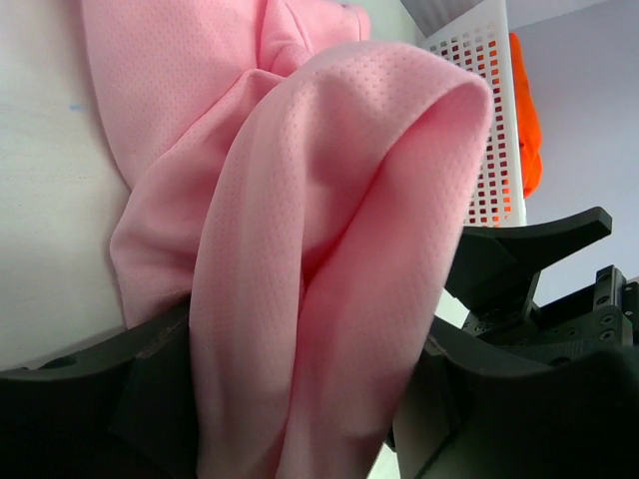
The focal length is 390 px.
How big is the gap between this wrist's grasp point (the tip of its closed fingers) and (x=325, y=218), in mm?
62

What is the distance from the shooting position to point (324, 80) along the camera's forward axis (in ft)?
0.26

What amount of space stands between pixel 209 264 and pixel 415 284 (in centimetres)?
4.8

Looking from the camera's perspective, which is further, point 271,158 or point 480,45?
point 480,45

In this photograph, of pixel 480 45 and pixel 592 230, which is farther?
pixel 480 45

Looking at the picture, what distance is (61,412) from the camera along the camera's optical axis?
54mm

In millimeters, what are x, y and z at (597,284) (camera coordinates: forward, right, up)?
(194, 142, -20)

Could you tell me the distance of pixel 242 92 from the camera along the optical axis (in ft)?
0.39

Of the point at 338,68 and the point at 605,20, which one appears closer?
the point at 338,68

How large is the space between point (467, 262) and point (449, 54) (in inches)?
13.06

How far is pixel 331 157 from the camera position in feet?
0.28

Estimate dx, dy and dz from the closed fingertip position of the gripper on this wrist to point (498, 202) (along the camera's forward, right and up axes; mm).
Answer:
(299, 217, 67)

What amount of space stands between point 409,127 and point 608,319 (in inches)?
5.55

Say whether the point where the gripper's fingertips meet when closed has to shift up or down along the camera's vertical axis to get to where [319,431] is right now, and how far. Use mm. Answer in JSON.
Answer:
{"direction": "down", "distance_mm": 26}

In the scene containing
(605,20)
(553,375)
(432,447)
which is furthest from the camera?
(605,20)

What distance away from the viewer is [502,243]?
0.23 metres

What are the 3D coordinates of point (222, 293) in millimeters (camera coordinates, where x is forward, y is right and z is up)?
(92, -22, -11)

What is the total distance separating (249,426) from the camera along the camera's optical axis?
3.65 inches

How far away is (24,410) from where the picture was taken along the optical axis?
0.05m

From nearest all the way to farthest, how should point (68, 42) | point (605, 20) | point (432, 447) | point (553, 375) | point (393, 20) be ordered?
point (553, 375)
point (432, 447)
point (68, 42)
point (393, 20)
point (605, 20)

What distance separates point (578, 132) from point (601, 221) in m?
0.55

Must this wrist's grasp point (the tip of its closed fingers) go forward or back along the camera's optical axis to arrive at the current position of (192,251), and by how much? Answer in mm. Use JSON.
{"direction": "back", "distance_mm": 37}

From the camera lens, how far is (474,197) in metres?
0.47

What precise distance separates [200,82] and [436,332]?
9.7cm

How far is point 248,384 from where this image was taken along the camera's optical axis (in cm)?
8.9

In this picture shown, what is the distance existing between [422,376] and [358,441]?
2.2 cm

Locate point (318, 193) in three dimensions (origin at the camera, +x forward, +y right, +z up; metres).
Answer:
(0.089, 0.001, 0.012)
